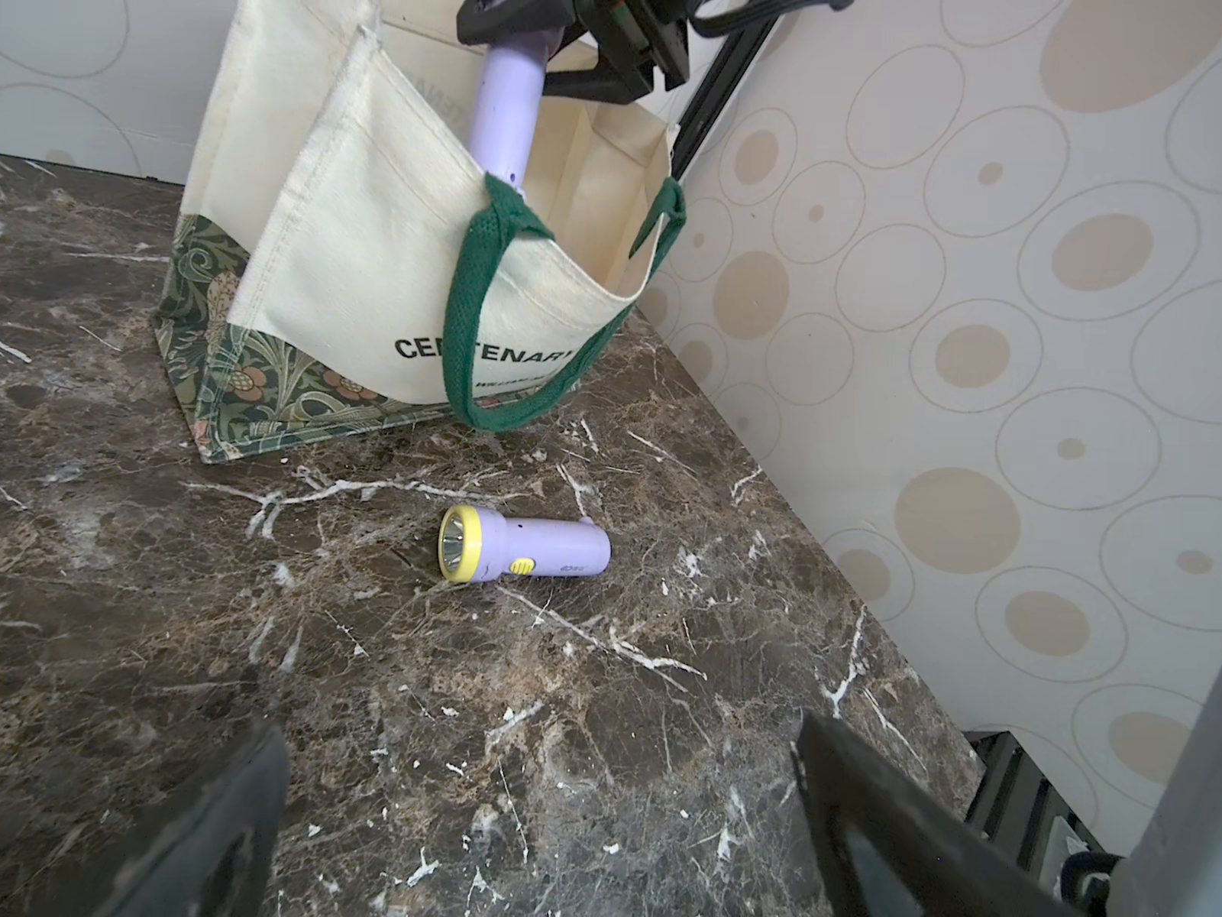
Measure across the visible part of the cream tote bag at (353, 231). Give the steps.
Actual span ≈ 29.2 cm
Opposite edges: (176, 231), (678, 231)
Span in pixels = 678 - 176 = 502 px
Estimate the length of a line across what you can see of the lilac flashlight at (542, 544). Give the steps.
Actual span ≈ 12.1 cm
Opposite edges: (438, 544), (609, 544)
Span in pixels = 609 - 438 = 171 px
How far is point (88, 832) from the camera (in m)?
0.200
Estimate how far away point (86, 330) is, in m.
0.324
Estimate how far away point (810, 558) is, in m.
0.541
